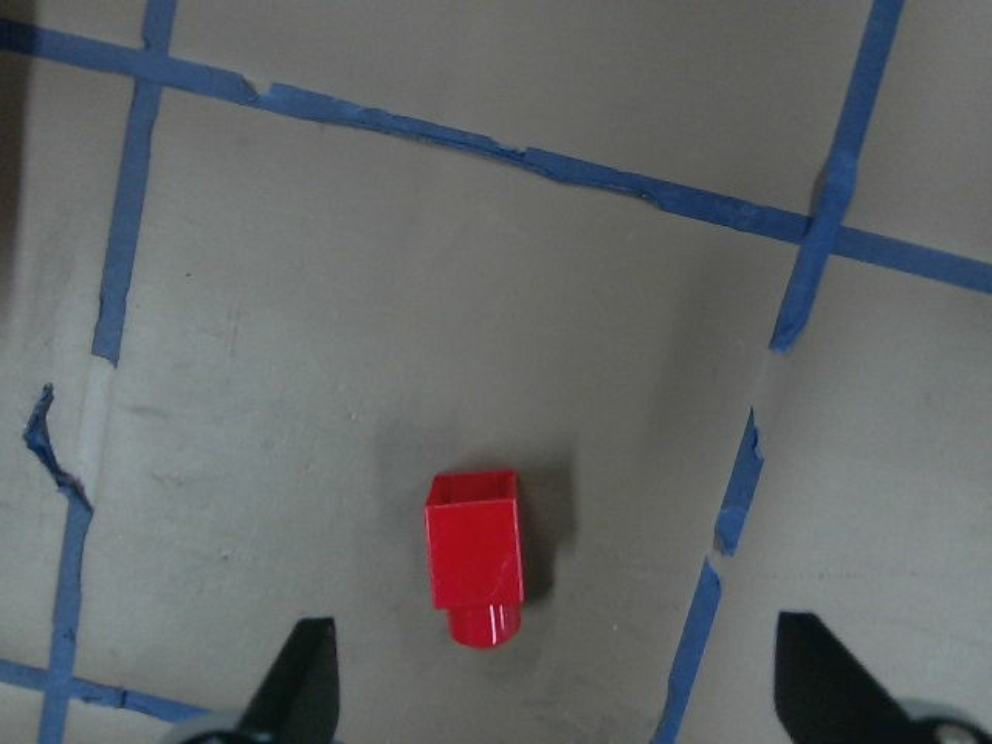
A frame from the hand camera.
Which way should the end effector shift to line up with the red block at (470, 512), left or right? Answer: left
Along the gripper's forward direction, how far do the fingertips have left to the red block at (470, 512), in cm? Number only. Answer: 8
